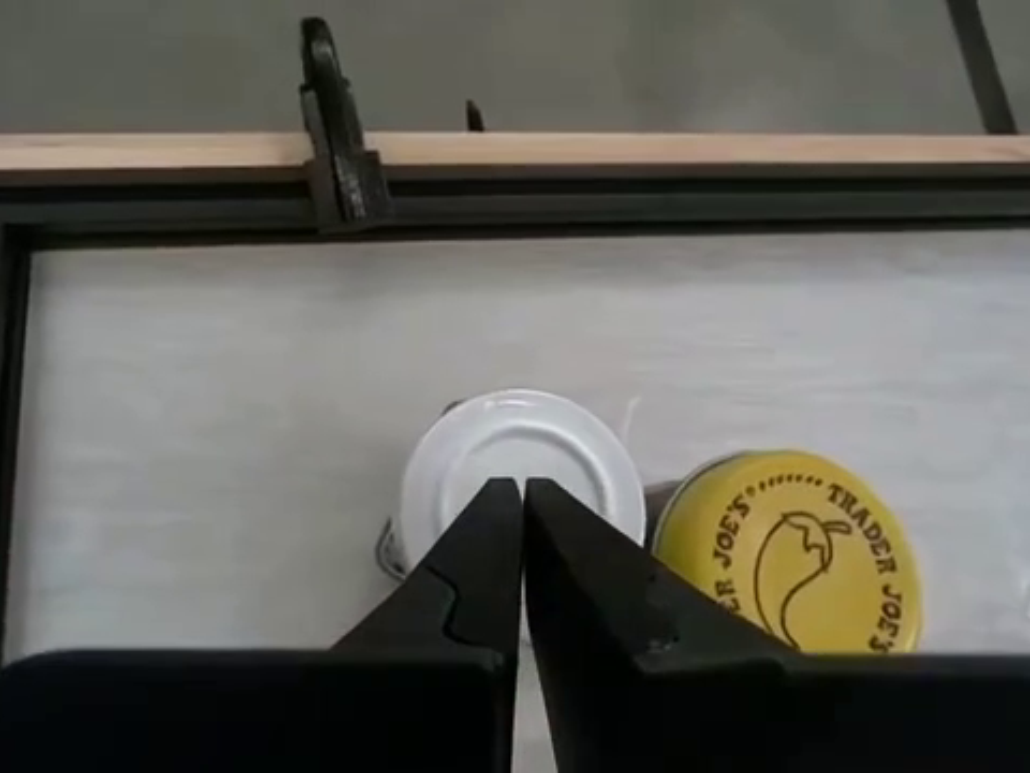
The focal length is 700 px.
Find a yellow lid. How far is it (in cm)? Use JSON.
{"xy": [780, 535], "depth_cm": 12.6}
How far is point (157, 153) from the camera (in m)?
0.24
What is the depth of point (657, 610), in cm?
6.5
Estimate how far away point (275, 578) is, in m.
0.22
